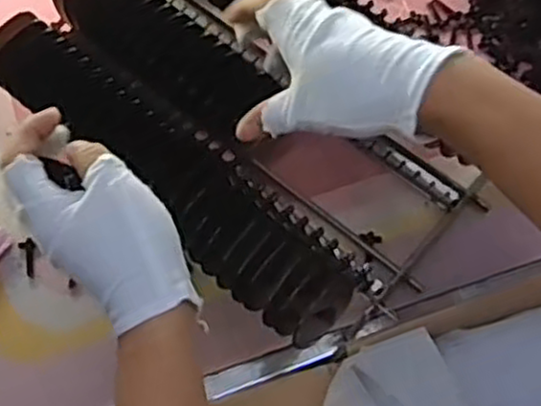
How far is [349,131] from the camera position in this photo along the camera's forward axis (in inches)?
17.15

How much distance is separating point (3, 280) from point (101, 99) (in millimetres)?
153

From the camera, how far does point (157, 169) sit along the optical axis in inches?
18.61

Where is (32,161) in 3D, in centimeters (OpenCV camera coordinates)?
(-12.9, -2.2, 39.1)

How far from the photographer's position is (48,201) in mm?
388

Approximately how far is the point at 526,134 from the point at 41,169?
9.88 inches

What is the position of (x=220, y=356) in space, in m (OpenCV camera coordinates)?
(-0.039, 0.118, 0.565)

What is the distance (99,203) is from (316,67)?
148 millimetres

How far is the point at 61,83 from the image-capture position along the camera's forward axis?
0.496m

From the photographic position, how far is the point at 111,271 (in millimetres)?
384

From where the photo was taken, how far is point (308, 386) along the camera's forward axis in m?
0.485

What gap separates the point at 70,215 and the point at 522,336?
379 mm

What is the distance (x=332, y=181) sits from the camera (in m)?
0.575

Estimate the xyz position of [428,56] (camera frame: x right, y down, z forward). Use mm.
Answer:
(84, -78, 414)

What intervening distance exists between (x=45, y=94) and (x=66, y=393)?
0.210 metres

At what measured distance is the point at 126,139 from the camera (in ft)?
1.573

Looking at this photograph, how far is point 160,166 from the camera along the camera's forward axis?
0.473m

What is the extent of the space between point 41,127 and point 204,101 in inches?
4.73
